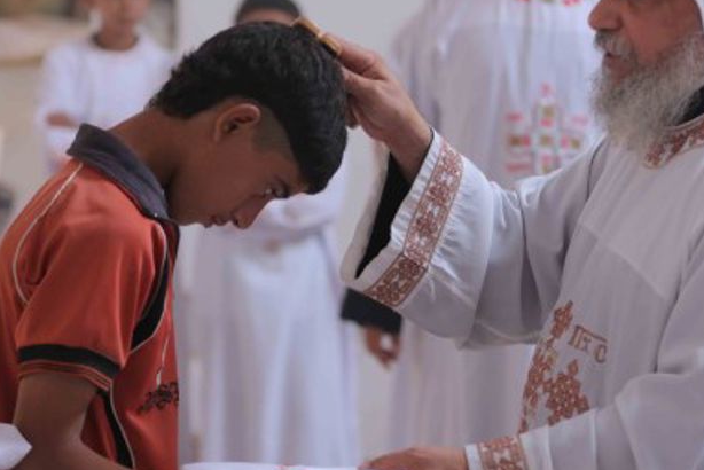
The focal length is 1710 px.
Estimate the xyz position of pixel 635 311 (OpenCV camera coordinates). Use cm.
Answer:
(44, 12, 263)

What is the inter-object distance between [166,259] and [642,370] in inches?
30.0

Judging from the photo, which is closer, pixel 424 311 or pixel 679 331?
pixel 679 331

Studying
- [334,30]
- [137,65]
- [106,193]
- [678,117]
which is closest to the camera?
[106,193]

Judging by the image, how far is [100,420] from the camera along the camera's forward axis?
2.36m

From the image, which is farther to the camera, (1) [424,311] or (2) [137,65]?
(2) [137,65]

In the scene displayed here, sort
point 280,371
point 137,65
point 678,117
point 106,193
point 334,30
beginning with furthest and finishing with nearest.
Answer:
point 334,30, point 137,65, point 280,371, point 678,117, point 106,193

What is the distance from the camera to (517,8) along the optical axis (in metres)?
4.84

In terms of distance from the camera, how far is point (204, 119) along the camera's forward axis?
2.47 meters

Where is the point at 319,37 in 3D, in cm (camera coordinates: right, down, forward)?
(-5, -31, 266)

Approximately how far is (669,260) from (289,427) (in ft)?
12.2

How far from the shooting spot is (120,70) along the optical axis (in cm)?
729

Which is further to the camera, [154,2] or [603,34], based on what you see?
[154,2]

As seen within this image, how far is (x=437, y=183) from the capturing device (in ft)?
9.75

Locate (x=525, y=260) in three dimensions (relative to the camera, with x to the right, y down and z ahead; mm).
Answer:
(309, 46, 3033)

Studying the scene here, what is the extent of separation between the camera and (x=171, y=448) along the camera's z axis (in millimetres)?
2486

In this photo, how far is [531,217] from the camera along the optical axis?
120 inches

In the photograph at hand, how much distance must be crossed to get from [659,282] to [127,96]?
4833mm

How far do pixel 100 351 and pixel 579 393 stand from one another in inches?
33.0

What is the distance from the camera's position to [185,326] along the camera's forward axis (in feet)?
21.8

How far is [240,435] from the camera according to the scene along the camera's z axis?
6.16 metres

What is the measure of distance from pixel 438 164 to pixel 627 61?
0.38 meters

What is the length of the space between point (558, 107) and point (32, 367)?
2742 mm
